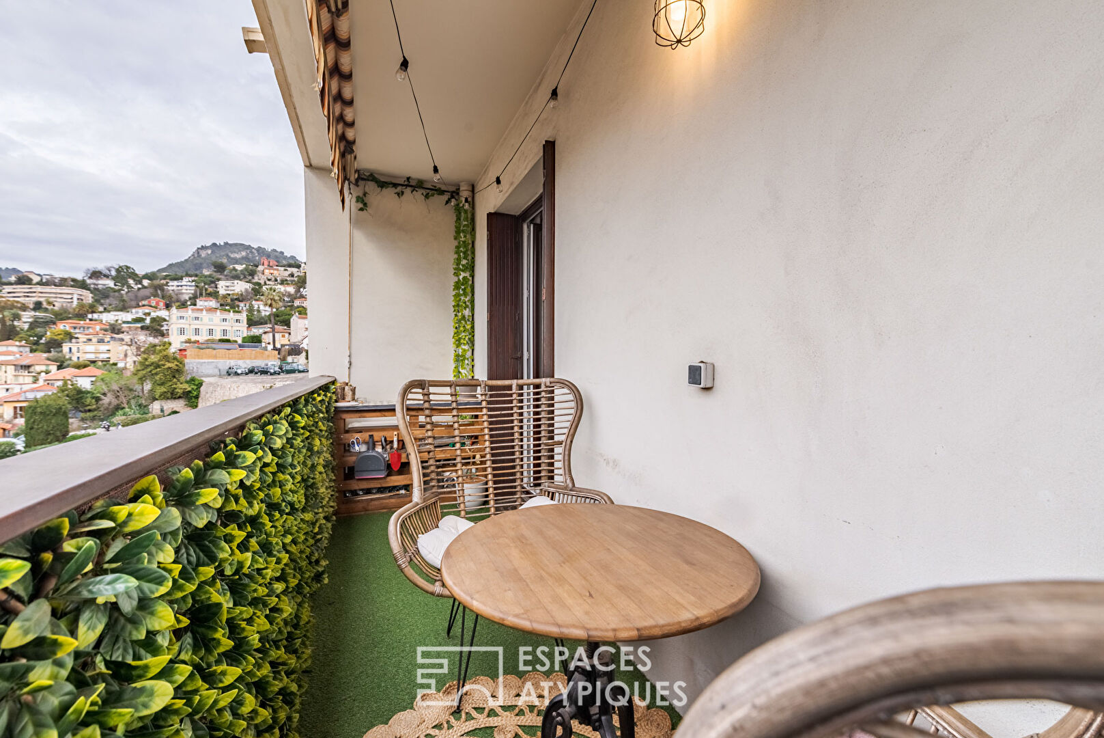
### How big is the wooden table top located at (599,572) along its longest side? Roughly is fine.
73 cm

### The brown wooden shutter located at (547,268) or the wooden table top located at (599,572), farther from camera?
the brown wooden shutter

